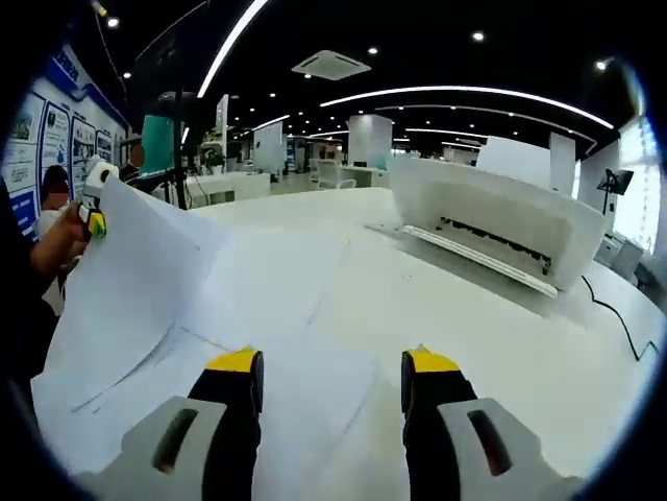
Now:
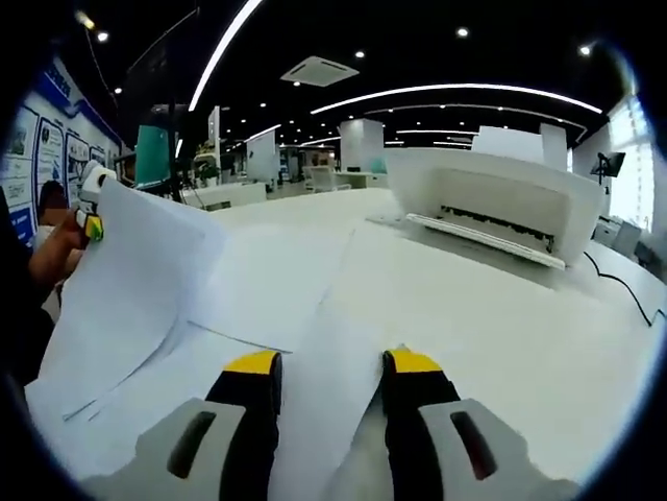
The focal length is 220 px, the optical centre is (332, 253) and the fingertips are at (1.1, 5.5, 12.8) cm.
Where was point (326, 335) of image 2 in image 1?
[314, 348]
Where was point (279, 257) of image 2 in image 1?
[276, 263]
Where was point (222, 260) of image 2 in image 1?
[220, 262]
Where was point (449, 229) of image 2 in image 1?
[445, 245]
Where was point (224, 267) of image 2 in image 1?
[222, 271]
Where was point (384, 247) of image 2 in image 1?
[379, 259]
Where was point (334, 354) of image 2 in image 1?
[320, 367]
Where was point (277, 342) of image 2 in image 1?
[266, 349]
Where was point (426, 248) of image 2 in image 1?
[422, 263]
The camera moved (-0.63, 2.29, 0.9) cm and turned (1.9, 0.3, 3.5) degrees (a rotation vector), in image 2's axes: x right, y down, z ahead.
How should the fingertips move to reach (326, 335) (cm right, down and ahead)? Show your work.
Match in image 1: (314, 348)
Lens distortion: too large to triangulate
Estimated depth ≈ 14.3 cm
Right of the camera ≈ -0.4 cm
Down from the camera ≈ 5.6 cm
From the fingertips = (right, down, depth) − fingertips = (-0.4, 5.6, 14.3) − (1.1, 5.5, 12.8) = (-1.5, 0.1, 1.5) cm
Would the fingertips close on that exact spot? no
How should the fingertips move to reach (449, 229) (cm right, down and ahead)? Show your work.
Match in image 1: (445, 245)
Lens distortion: too large to triangulate
Estimated depth ≈ 28.5 cm
Right of the camera ≈ 17.1 cm
Down from the camera ≈ -3.6 cm
From the fingertips = (right, down, depth) − fingertips = (17.1, -3.6, 28.5) − (1.1, 5.5, 12.8) = (16.0, -9.1, 15.7) cm
Would the fingertips close on that exact spot? no
